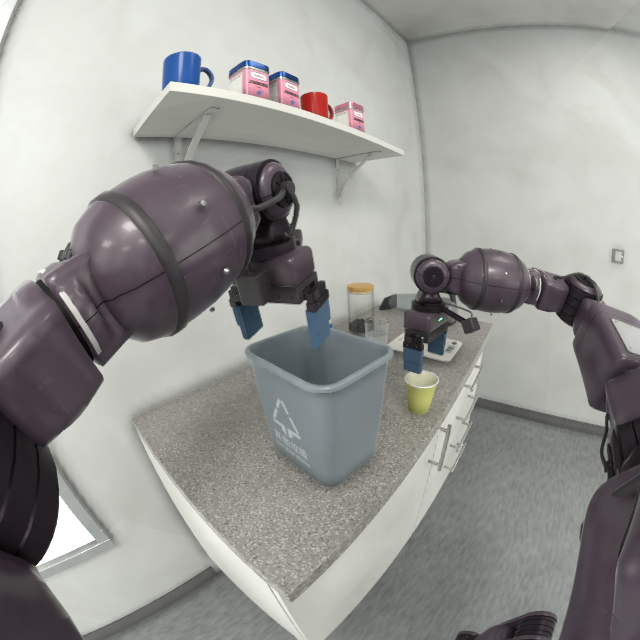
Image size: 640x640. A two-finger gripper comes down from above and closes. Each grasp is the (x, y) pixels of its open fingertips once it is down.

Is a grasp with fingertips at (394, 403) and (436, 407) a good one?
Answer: No

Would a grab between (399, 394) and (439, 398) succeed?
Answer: Yes

